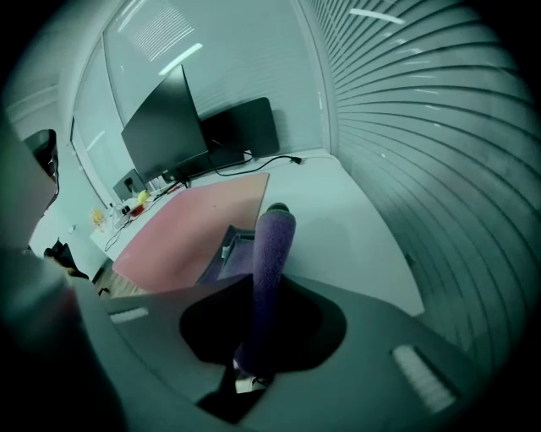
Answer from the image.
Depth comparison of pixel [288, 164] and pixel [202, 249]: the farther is pixel [288, 164].
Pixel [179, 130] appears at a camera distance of 41.2 cm.
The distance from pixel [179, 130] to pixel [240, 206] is 45.6 cm.
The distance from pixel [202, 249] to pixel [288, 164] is 40.1 cm.
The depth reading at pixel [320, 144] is 55.3 cm.
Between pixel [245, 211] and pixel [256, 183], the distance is 13.7 cm.
